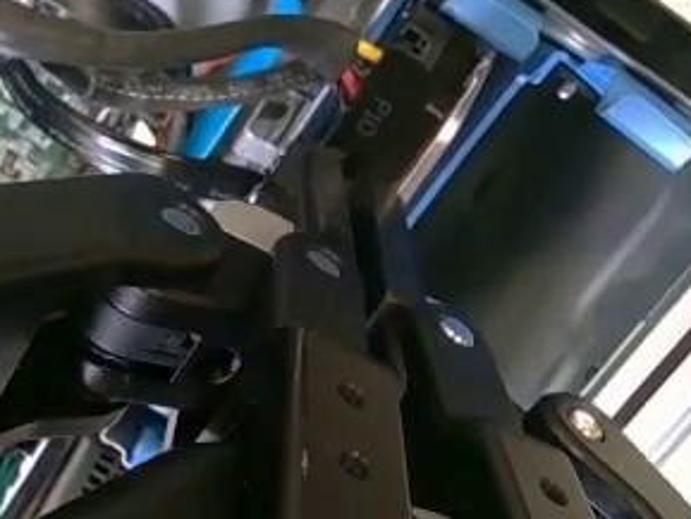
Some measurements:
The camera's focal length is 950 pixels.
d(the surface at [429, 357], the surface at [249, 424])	3 centimeters
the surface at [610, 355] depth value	17 centimeters
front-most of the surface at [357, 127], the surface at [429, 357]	the surface at [429, 357]
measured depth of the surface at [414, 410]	11 centimeters
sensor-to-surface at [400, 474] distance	9 centimeters
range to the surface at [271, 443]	9 centimeters
